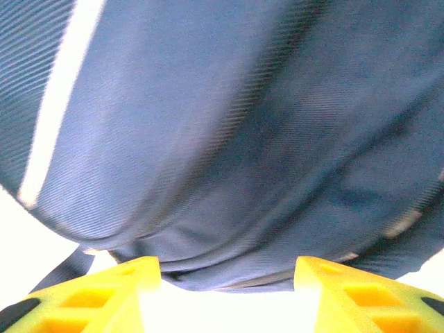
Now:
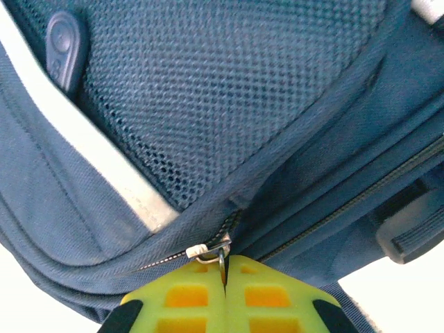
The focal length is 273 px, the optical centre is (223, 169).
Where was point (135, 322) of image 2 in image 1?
on the gripper
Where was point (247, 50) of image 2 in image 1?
out of view
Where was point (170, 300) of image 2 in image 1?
on the gripper
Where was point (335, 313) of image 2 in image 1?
on the gripper
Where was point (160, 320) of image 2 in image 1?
on the gripper
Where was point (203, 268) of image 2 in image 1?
on the gripper
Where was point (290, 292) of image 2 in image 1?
on the gripper
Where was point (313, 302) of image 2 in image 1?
on the gripper
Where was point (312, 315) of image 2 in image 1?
on the gripper
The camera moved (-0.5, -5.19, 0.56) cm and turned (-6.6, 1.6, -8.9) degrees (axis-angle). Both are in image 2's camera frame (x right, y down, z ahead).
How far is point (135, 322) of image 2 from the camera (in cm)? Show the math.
In image 1: it moves with the camera, so can't triangulate
Estimated depth ≈ 5.5 cm
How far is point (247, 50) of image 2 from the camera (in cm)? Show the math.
In image 1: out of view, so can't triangulate
Estimated depth ≈ 9.3 cm
